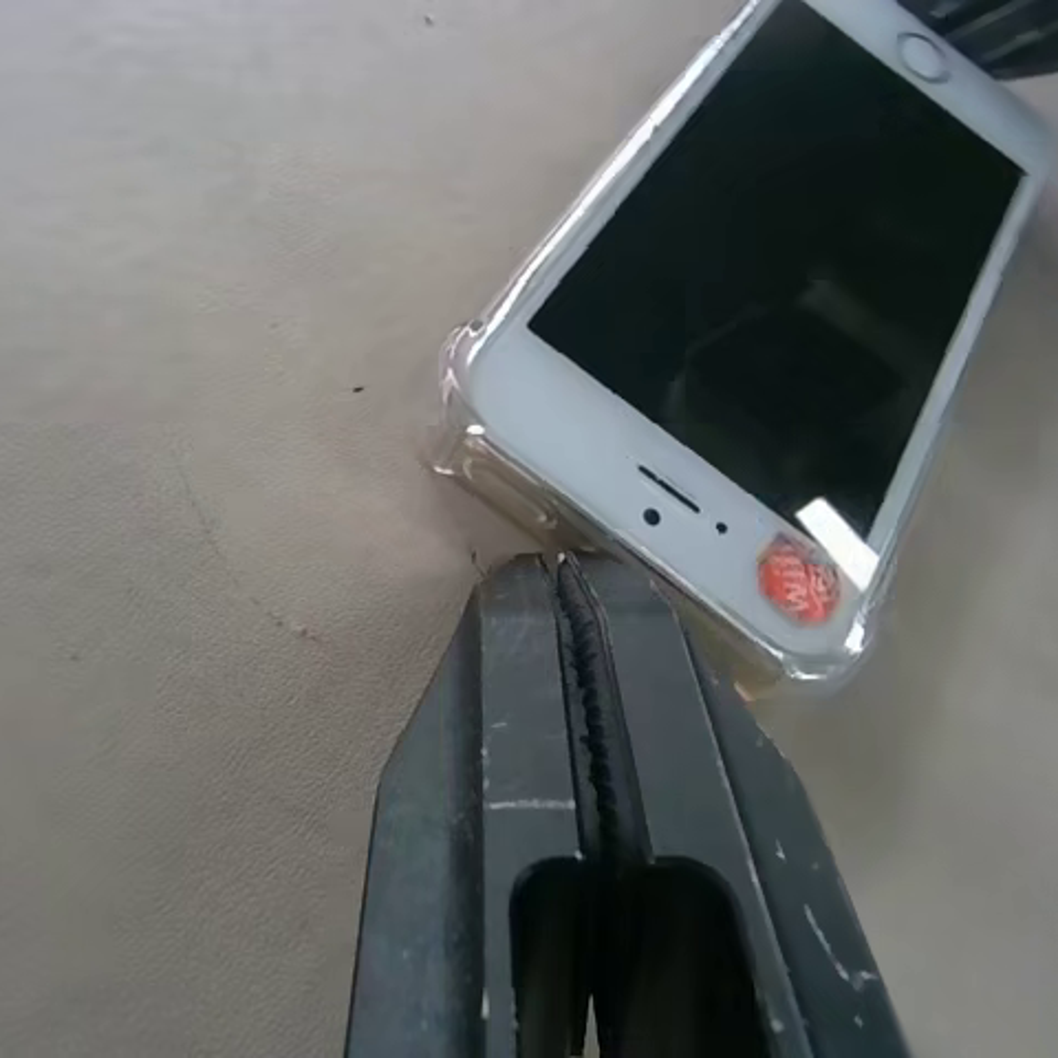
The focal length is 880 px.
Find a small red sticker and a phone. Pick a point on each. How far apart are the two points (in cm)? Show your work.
Small red sticker: pixel (799, 583), depth ≈ 10.6 cm
Phone: pixel (717, 369), depth ≈ 11.2 cm
Gap across the image ≈ 2.8 cm
Depth gap = 11.2 − 10.6 = 0.6 cm
Straight-line distance = √(gap across the image² + depth gap²) = √(2.8² + 0.6²) = 2.9 cm
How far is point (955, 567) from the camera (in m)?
0.125
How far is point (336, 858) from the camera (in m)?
0.088
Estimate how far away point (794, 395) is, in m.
0.114
